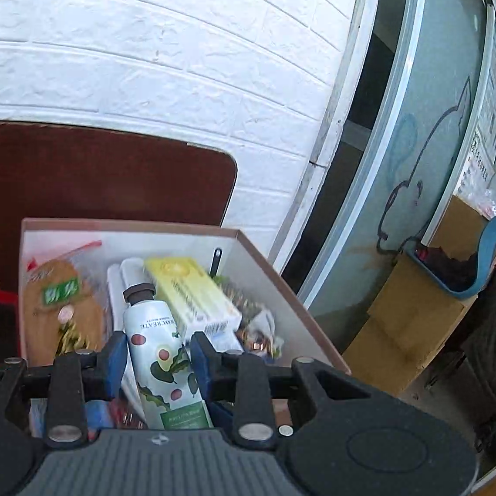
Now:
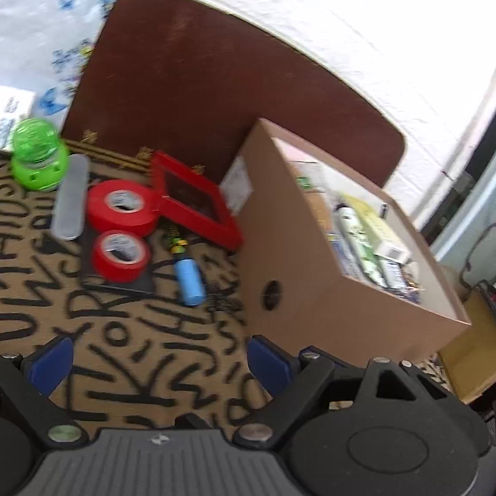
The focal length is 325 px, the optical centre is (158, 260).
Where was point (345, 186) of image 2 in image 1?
[161, 244]
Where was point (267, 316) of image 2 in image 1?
hidden
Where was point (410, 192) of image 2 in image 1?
[275, 200]
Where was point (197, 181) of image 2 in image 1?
out of view
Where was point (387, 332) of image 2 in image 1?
hidden
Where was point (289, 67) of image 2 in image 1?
[38, 146]
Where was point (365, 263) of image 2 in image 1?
hidden
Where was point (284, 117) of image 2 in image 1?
[56, 202]
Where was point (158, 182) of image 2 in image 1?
out of view
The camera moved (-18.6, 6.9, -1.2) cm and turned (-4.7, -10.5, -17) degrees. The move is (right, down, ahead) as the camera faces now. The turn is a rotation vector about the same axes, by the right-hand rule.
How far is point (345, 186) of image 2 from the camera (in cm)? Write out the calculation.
Match in image 1: (161, 244)
Lens distortion: too large to triangulate
Estimated depth ≈ 41.8 cm
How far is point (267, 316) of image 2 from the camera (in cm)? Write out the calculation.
Match in image 1: hidden, so can't triangulate
Estimated depth ≈ 25.8 cm
